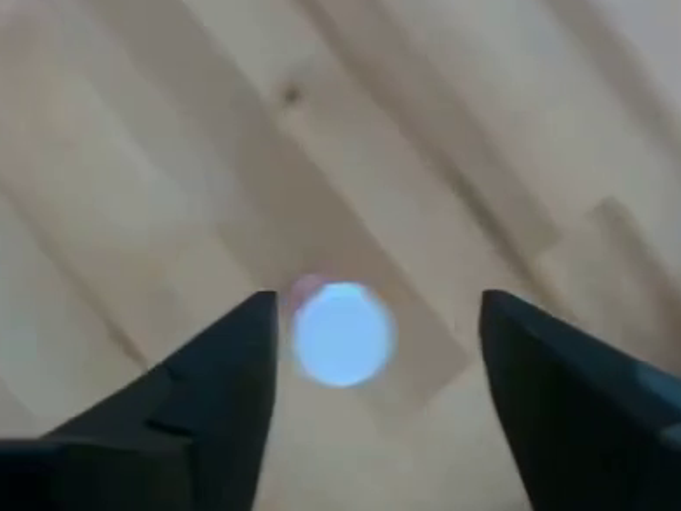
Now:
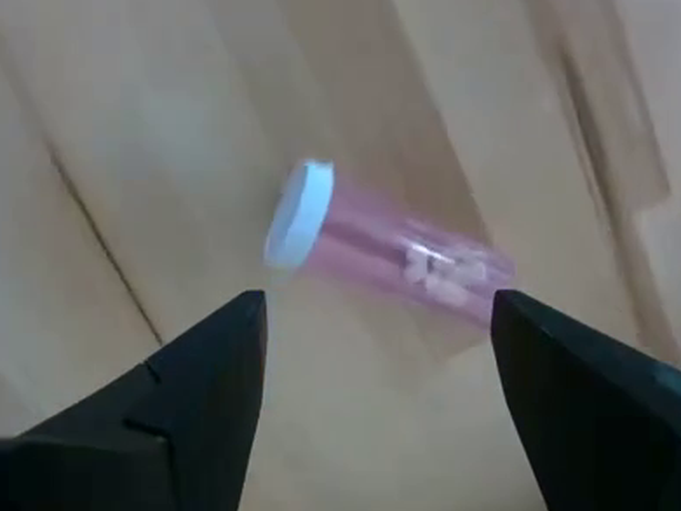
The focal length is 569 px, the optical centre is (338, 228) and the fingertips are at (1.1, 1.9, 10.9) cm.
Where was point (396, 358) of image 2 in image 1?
[379, 408]
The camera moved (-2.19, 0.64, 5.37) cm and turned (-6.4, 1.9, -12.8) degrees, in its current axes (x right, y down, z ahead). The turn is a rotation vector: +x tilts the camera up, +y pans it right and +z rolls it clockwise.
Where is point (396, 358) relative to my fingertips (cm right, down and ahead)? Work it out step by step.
Match in image 1: (379, 408)
Lens distortion: small
Corrected for the turn = (379, 408) rotated by (6.4, -1.9, 12.8) degrees = (327, 343)
Shift in x = 327 - 396 = -69 px
Pixels from centre = 327 - 338 = -11 px
Depth = (focal length * move right - pixels from centre * move ahead) / shift = (569 * (-2.19) - (-11) * 5.37) / (-69) = (-1246.11 - (-59.07)) / (-69) = -1187.04 / (-69) = 17.2 cm
Right of the camera = (x - centre x) * depth / focal length = (396 - 338) * 17.2 / 569 = 1.8 cm
Down from the camera = (y - centre y) * depth / focal length = (358 - 228) * 17.2 / 569 = 3.9 cm
Offset = (right, down, depth) - fingertips = (1.8, 3.9, 17.2) - (1.1, 1.9, 10.9) = (0.7, 2.0, 6.3) cm
If I closed now, would that point be between the fingertips? no
